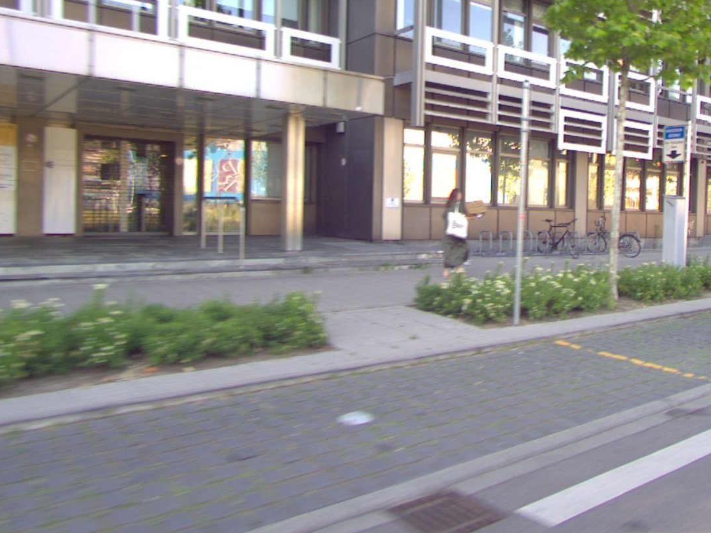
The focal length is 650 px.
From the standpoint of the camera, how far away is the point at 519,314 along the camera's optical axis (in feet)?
27.0

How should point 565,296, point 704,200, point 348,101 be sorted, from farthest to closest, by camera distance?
point 704,200
point 348,101
point 565,296

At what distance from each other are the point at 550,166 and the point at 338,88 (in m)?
10.2

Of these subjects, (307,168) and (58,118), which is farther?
(307,168)

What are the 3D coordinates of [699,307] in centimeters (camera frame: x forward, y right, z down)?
(942, 523, 61)

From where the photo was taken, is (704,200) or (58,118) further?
(704,200)

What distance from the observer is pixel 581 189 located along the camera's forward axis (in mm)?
20229

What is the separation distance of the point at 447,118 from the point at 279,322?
11734mm

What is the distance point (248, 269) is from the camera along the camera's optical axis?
37.9ft

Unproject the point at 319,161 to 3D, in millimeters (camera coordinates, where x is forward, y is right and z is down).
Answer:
(18449, -973, -2843)

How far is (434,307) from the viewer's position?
882 cm

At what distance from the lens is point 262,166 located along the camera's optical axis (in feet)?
59.5

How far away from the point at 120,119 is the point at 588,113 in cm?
1270

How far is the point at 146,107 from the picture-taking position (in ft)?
42.6

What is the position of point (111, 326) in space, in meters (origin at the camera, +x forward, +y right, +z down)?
(5.72, -1.99, 0.47)

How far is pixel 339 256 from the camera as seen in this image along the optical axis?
12885 mm

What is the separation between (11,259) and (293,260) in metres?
4.41

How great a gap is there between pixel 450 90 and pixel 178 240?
7173mm

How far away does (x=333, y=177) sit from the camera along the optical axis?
17674mm

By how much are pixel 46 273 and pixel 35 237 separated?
468 cm

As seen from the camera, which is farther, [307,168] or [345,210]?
[307,168]

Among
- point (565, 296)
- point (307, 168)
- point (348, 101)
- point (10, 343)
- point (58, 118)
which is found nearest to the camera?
point (10, 343)

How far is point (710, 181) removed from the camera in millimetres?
28916
